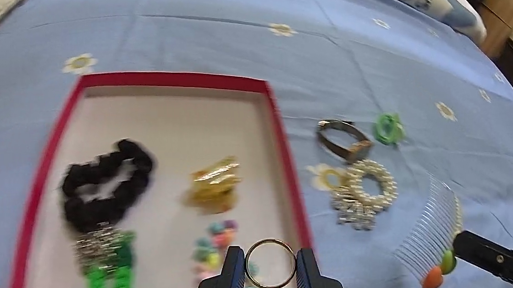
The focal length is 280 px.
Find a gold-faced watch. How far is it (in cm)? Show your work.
Location: (360, 149)
Endpoints: (319, 122), (367, 156)
Apparent span = √((367 − 319)² + (156 − 122)²) = 59 px
Real span ≈ 6.6 cm
Depth = focal length × real span / apparent span = 280 × 6.6 / 59 = 31.3 cm
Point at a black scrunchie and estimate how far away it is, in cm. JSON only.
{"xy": [87, 216], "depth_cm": 17.1}
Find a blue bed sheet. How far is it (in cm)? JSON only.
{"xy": [344, 51], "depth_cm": 43.5}
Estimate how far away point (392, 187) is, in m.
0.275
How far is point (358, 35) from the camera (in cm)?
49.5
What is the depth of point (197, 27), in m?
0.371
